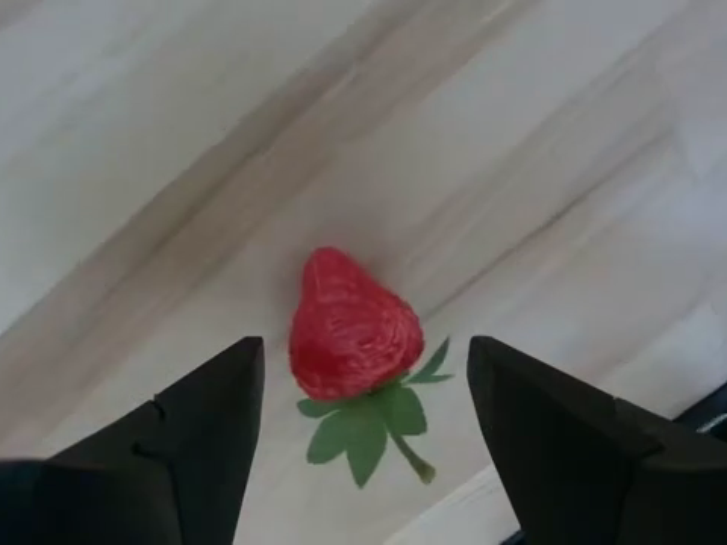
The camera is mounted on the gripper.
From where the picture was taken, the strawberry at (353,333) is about 105 millimeters away.
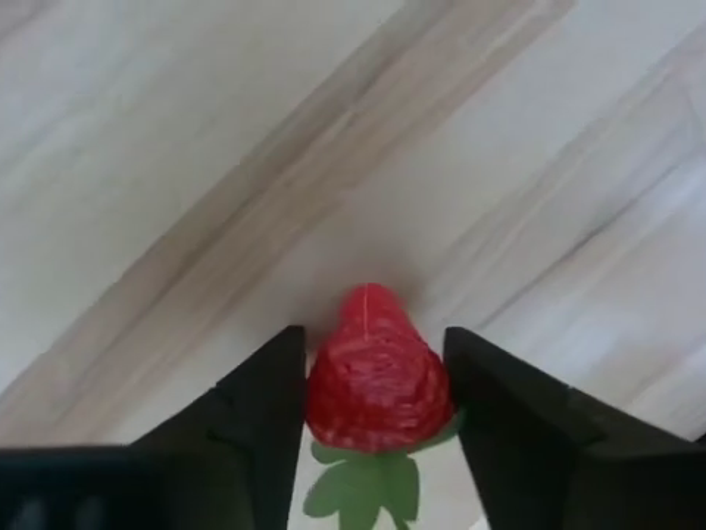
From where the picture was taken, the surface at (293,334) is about 100 millimeters away.
